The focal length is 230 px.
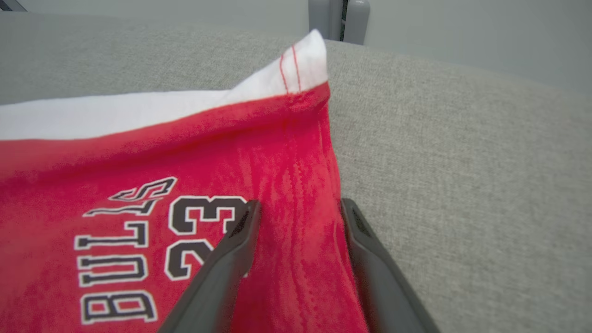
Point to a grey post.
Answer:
(339, 19)

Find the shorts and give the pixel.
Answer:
(138, 161)

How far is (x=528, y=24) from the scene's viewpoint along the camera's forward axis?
0.32 metres

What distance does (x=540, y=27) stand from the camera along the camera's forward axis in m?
0.32
